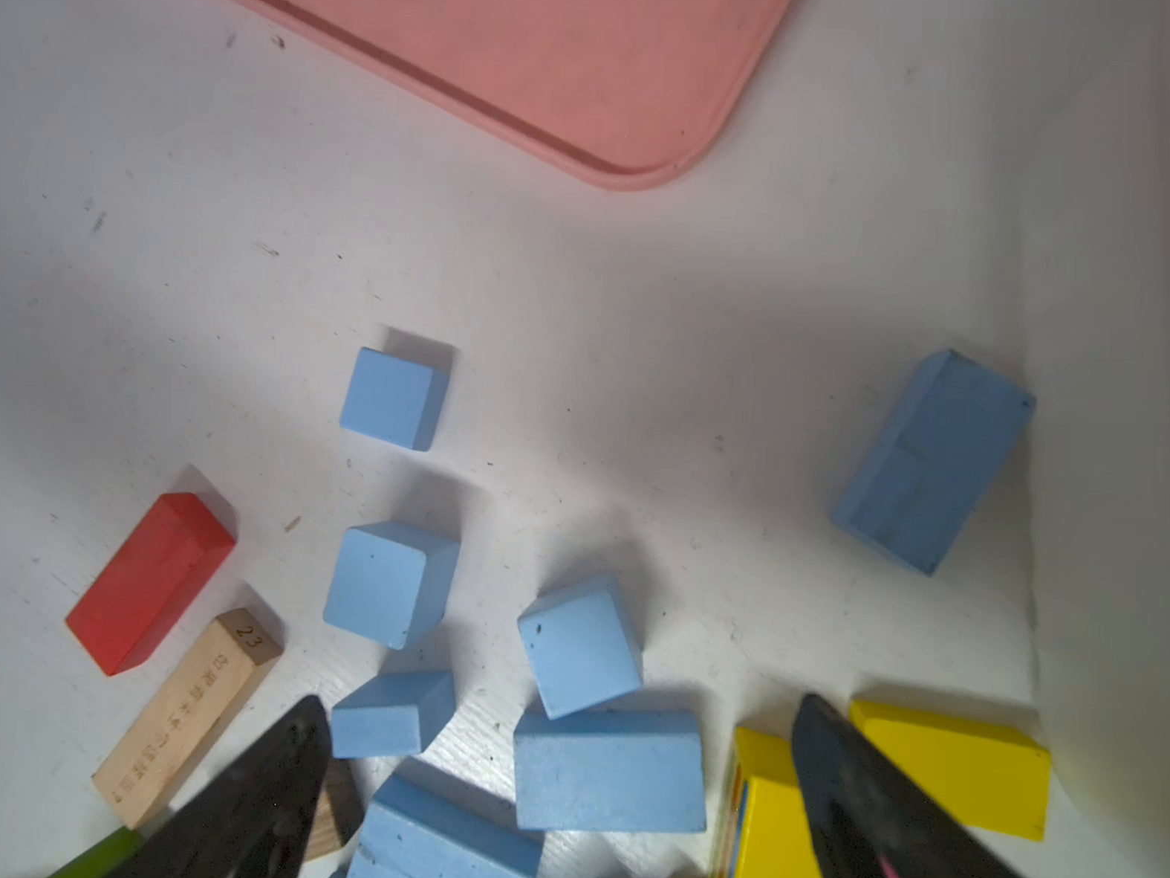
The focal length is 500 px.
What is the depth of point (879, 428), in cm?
16.8
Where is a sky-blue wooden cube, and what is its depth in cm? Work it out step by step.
Pixel: (394, 389)
Edge pixels: (349, 386), (439, 413)
Size in the image = √((439 - 349)² + (413 - 386)²) = 94 px
Physical size ≈ 3.3 cm
Depth = focal length × physical size / size in the image = 500 × 3.3 / 94 = 17.6 cm
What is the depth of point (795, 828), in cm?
13.8
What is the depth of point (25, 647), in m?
0.210
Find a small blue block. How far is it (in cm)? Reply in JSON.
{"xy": [394, 572], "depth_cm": 15.9}
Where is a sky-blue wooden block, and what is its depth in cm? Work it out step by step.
Pixel: (959, 420)
Edge pixels: (879, 550), (988, 369)
Size in the image = √((988 - 879)² + (550 - 369)²) = 211 px
Physical size ≈ 6.1 cm
Depth = focal length × physical size / size in the image = 500 × 6.1 / 211 = 14.5 cm
